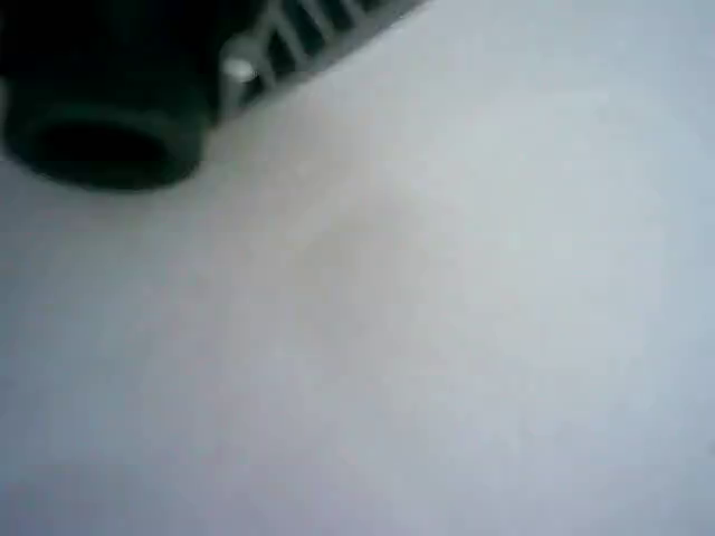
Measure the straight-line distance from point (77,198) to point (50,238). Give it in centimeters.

1.5

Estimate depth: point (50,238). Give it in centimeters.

14.6

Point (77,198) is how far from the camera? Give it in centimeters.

14.2

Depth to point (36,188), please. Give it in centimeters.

14.1

